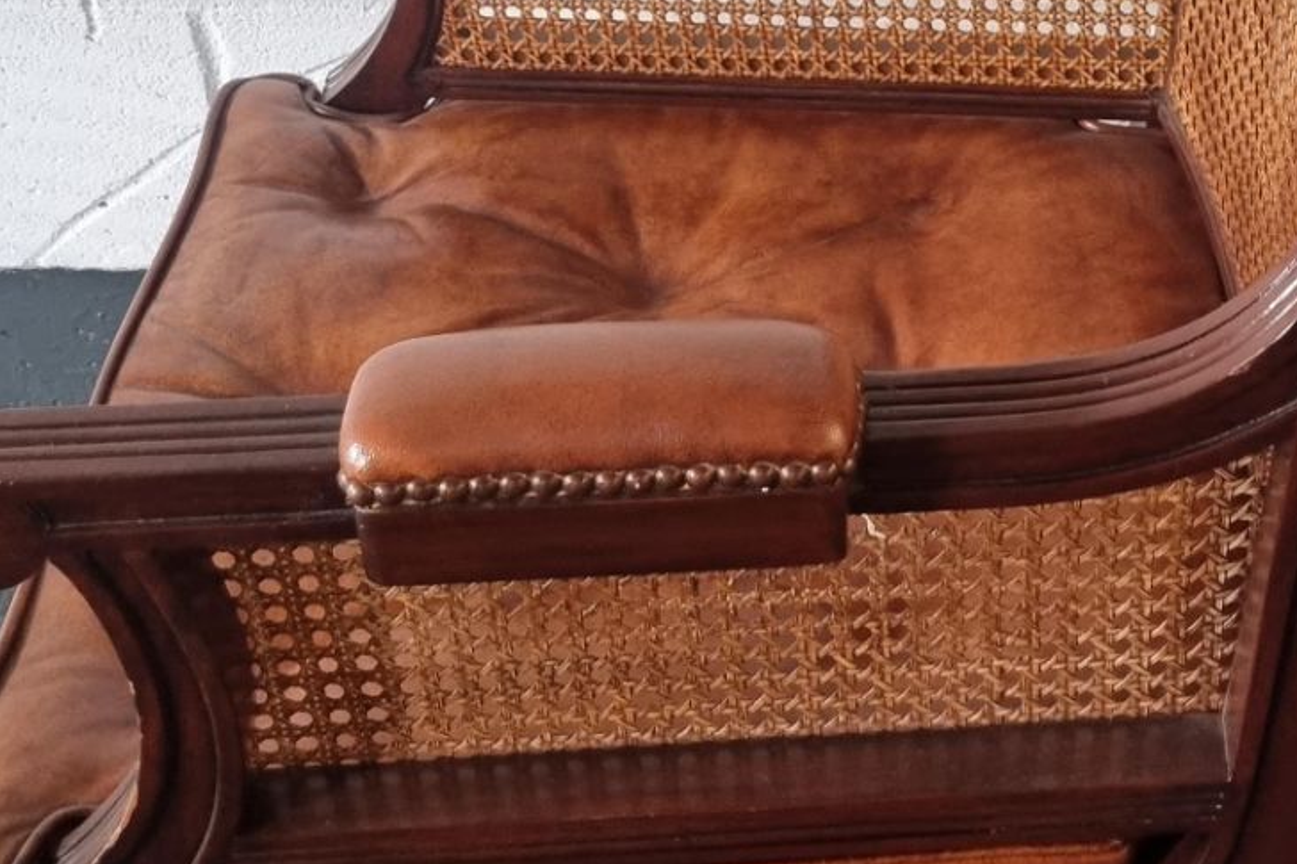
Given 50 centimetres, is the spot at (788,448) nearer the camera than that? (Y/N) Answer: N
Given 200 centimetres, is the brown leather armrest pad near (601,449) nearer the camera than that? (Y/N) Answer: Y
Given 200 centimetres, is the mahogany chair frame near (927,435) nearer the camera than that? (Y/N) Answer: Y
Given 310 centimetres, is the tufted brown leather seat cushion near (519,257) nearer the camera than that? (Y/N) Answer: Y
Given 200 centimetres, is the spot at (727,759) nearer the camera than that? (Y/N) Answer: Y
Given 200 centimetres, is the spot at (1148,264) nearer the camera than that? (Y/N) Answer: Y
